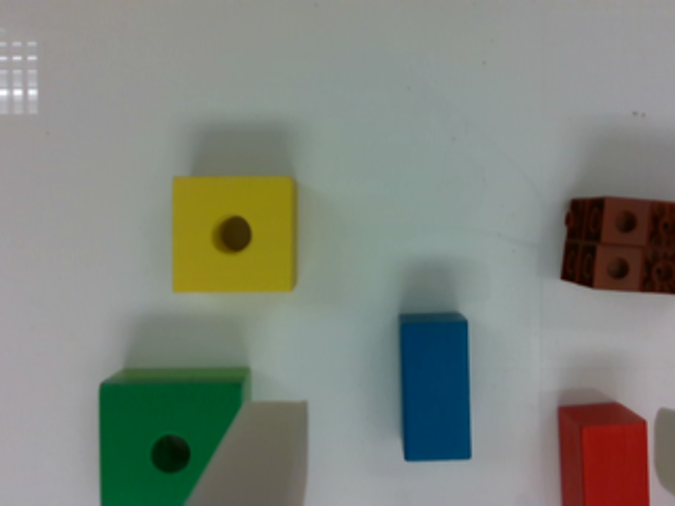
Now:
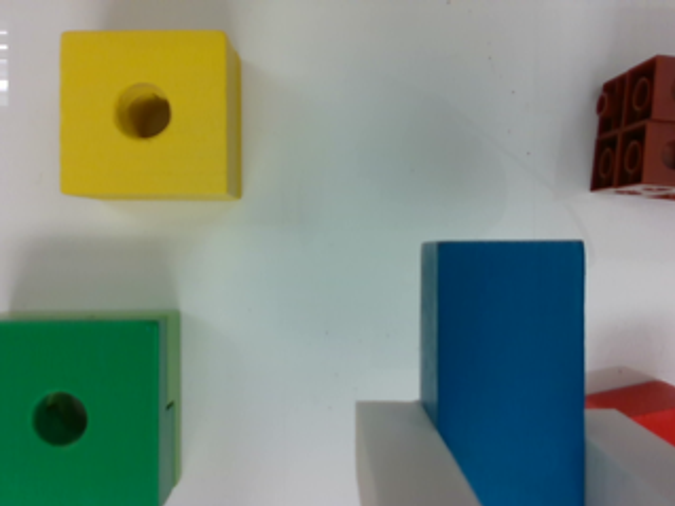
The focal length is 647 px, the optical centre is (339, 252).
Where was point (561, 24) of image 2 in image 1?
[539, 154]
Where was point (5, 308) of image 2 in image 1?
[121, 365]
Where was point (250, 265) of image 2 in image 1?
[303, 335]
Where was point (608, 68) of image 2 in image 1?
[575, 188]
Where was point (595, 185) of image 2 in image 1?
[564, 276]
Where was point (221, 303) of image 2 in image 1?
[281, 363]
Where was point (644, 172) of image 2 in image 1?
[594, 279]
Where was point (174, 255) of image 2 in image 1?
[247, 327]
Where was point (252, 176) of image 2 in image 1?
[305, 268]
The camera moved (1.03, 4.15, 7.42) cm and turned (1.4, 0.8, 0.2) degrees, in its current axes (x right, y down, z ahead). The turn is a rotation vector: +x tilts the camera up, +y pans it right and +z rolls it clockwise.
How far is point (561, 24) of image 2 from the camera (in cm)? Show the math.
Same point in image 1: (539, 154)
Lens distortion: small
With the camera's turn undone = (539, 154) rotated by (-1.4, -0.8, -0.2) degrees = (528, 170)
Shift in y = 170 − 24 = 146 px
Pixels from centre = 170 − 252 = -82 px
Depth = (focal length × move down − pixels from centre × move ahead) ÷ shift = (647 × 4.15 − (-82) × 7.42) ÷ 146 = (2685.05 − (-608.44)) ÷ 146 = 3293.49 ÷ 146 = 22.6 cm
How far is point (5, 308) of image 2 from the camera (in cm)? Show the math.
Same point in image 1: (121, 365)
Lens distortion: small
With the camera's turn undone = (121, 365) rotated by (-1.4, -0.8, -0.2) degrees = (110, 383)
Shift in x = 110 − 5 = 105 px
Pixels from centre = 110 − 339 = -229 px
Depth = (focal length × move right − pixels from centre × move ahead) ÷ shift = (647 × 1.03 − (-229) × 7.42) ÷ 105 = (666.41 − (-1699.18)) ÷ 105 = 2365.59 ÷ 105 = 22.5 cm
